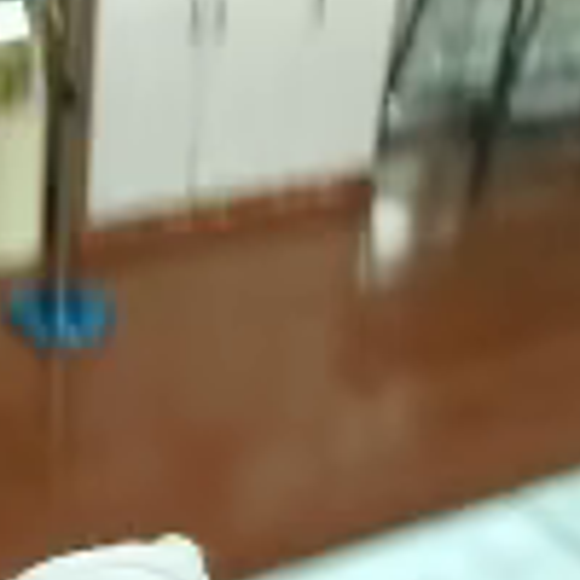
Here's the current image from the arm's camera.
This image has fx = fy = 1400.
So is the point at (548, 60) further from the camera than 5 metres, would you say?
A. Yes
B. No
B. No
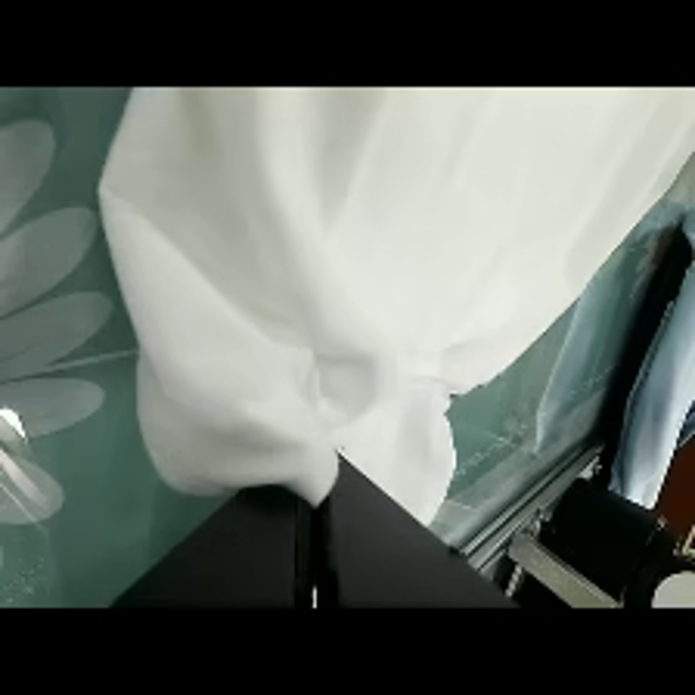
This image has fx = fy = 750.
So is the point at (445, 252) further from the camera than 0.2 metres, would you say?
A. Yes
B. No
A. Yes
